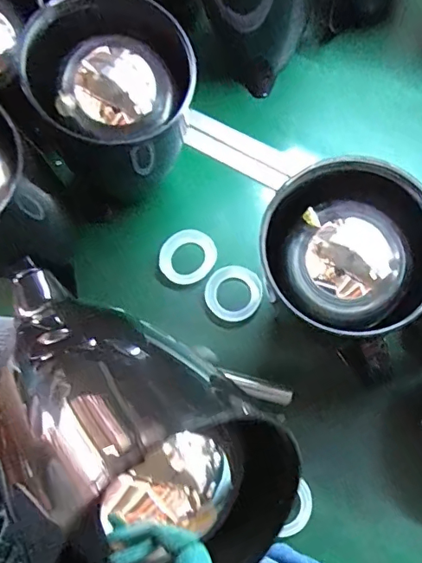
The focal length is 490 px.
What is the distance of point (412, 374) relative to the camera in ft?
1.594

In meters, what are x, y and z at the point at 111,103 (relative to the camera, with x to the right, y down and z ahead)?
(-0.078, -0.144, 0.426)

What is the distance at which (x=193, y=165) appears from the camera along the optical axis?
1.889 ft

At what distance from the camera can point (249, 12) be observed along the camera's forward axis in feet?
1.802

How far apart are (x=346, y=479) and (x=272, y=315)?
0.602 feet

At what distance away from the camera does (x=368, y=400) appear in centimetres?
48.8

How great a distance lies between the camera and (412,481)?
463 mm

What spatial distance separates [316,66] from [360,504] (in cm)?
50.3

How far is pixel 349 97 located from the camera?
2.013 ft

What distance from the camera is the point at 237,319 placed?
1.703 ft

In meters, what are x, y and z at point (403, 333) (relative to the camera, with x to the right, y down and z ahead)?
(0.206, 0.056, 0.497)

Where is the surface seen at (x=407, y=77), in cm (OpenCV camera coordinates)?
(24.3, -24.4, 59.0)

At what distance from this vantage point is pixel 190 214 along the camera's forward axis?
591 millimetres

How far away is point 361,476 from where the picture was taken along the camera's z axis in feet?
1.564
